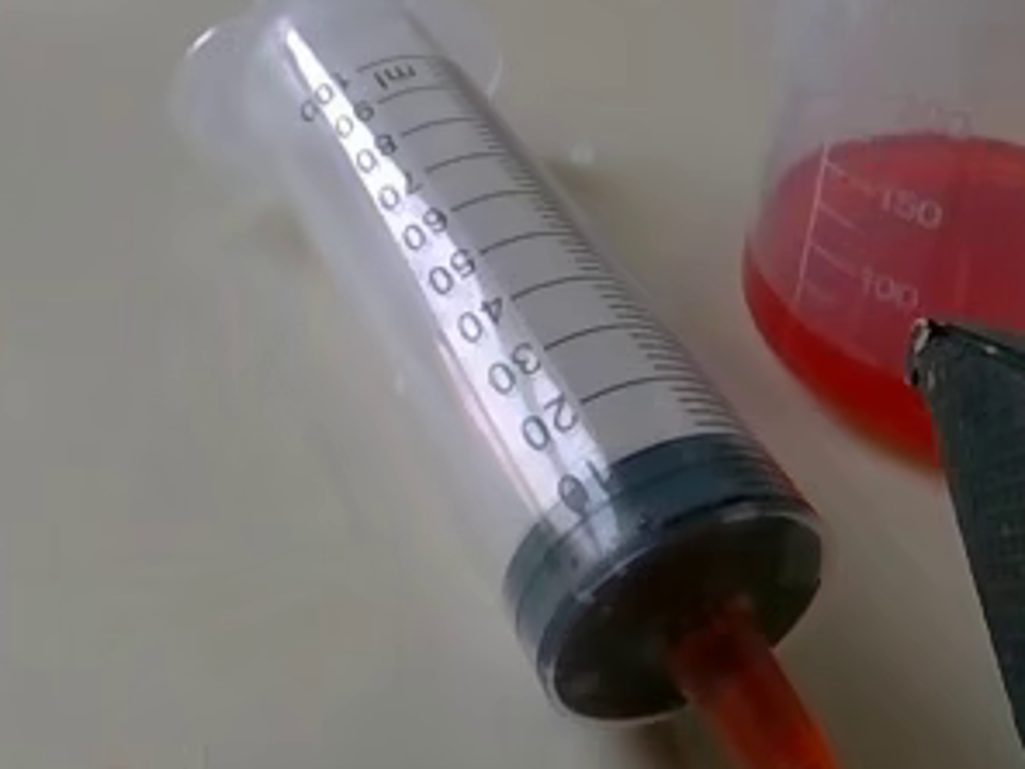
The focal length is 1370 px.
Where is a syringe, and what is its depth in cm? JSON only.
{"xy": [649, 542], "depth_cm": 14.1}
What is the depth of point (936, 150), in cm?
16.8
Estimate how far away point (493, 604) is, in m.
0.173
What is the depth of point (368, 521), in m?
0.186
